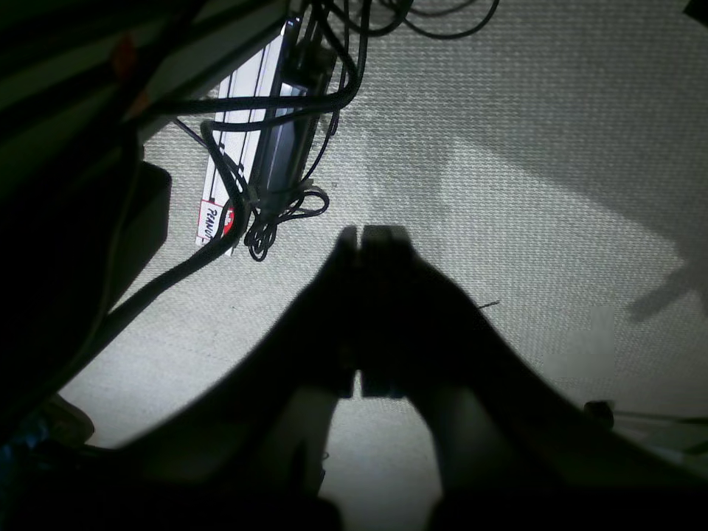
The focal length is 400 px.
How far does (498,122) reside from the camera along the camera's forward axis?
0.44m

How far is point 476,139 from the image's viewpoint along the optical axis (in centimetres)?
45.5

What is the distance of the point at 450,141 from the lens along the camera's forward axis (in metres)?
0.46

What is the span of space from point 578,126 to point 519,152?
0.07 meters

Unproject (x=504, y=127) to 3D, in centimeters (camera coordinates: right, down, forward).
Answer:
(16.9, -15.4, 44.3)

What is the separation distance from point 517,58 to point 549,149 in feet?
0.37

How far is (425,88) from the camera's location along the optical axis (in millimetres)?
425

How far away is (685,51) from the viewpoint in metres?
0.38

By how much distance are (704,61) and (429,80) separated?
0.28 metres

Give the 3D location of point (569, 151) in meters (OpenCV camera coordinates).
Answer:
(0.250, -0.132, 0.453)

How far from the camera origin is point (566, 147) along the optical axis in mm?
451

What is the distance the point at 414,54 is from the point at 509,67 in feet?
0.32

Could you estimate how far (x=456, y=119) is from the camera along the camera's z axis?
1.452ft

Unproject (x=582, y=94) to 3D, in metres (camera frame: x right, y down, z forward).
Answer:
(0.242, -0.182, 0.412)

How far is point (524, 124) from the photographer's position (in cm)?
43.9

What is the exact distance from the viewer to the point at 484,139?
0.45 metres
